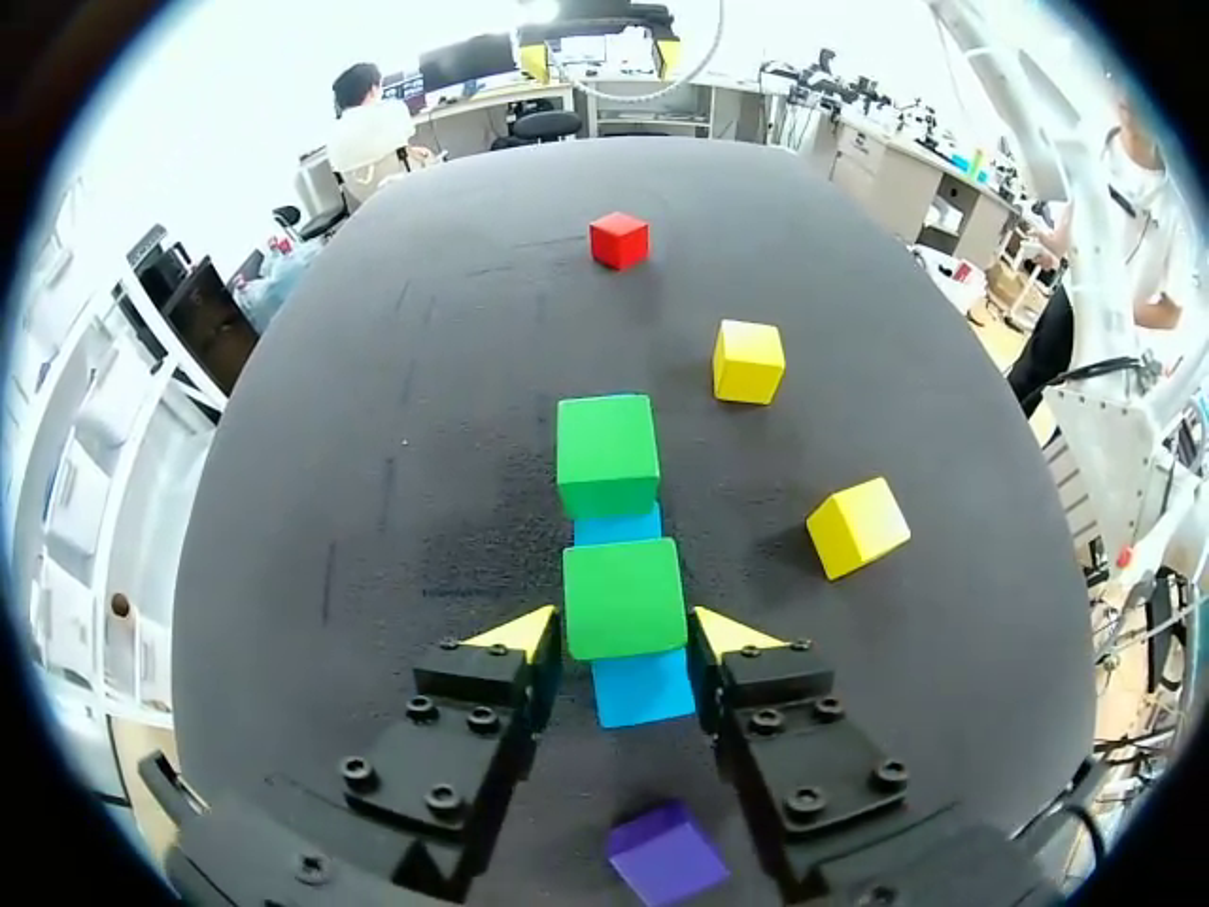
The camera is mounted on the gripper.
When the yellow cube at x=858, y=524 is moved to the green cube at x=624, y=596, does it go right or left in the photo? Return JSON. -> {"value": "left"}
What horizontal direction, left or right, takes the red cube at x=618, y=235 to the yellow cube at x=858, y=524 in this picture? Return JSON. -> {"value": "right"}
From where the camera sits, is the red cube at x=618, y=235 farther or closer than the yellow cube at x=858, y=524? Return JSON. -> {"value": "farther"}
